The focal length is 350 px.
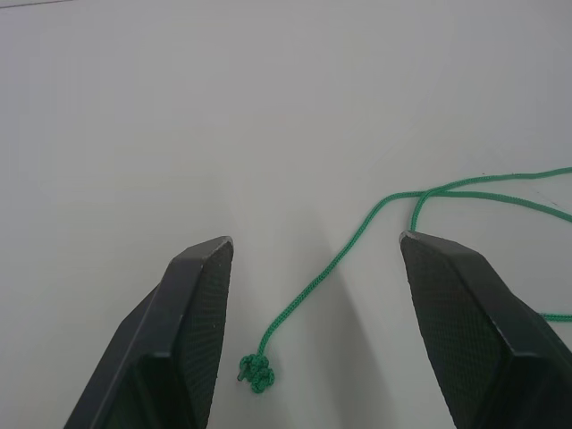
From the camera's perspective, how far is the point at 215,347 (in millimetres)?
78

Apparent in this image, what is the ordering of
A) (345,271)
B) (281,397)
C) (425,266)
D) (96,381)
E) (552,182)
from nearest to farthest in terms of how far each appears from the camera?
1. (96,381)
2. (425,266)
3. (281,397)
4. (345,271)
5. (552,182)

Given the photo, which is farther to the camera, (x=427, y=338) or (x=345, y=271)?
(x=345, y=271)

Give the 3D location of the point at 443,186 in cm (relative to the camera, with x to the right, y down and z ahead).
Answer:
(7.4, -1.2, 16.4)

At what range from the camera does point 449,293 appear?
0.072m

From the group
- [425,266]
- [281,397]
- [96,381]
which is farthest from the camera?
[281,397]

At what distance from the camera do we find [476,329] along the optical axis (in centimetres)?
6.3

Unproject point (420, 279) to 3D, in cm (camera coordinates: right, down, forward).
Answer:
(3.4, 1.7, 8.7)

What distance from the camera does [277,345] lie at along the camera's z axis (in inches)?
4.77

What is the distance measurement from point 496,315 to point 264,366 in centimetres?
7.8

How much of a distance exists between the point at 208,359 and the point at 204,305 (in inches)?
0.46

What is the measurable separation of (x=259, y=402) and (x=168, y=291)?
0.216ft

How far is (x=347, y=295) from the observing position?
13.1 cm

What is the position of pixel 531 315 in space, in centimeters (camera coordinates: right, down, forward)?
(4.3, 1.8, 6.0)

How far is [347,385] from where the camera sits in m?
0.113

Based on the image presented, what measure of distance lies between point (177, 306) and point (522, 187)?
0.176 m

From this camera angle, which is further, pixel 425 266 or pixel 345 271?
pixel 345 271

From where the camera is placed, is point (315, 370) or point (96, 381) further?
point (315, 370)

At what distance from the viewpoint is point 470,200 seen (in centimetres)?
16.3

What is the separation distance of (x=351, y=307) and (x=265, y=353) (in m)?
0.035

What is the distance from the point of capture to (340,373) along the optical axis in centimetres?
11.6

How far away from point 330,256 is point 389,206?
3.8cm

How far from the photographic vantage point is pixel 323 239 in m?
0.144
